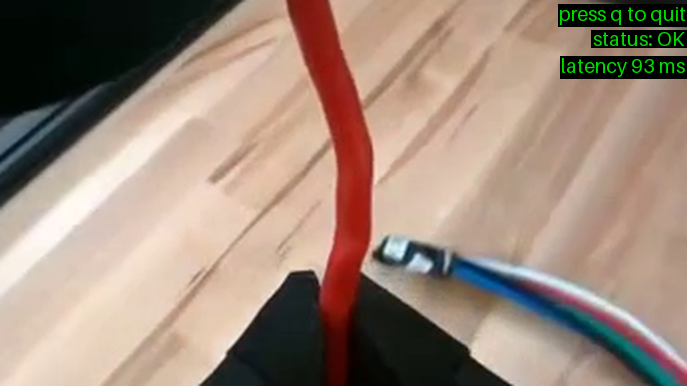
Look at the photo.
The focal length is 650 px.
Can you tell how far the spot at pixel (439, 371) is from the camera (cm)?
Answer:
The depth of the spot at pixel (439, 371) is 7.2 centimetres.
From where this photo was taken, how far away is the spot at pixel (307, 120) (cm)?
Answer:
Relative to the camera, the spot at pixel (307, 120) sits at a depth of 41.0 centimetres.
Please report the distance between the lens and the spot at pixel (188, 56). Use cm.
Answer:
The spot at pixel (188, 56) is at a depth of 45.6 centimetres.
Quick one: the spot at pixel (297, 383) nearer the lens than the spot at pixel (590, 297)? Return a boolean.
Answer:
True
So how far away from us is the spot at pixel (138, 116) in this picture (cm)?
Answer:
Along the camera's viewing axis, the spot at pixel (138, 116) is 41.9 centimetres out.
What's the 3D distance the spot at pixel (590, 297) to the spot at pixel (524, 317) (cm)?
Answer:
Measured in 3D, the distance from the spot at pixel (590, 297) to the spot at pixel (524, 317) is 3.0 centimetres.
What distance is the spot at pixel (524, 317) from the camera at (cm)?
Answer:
In this image, the depth of the spot at pixel (524, 317) is roughly 32.0 centimetres.
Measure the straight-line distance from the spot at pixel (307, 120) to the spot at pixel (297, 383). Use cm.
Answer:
Going straight from the spot at pixel (307, 120) to the spot at pixel (297, 383) covers 34.9 centimetres.
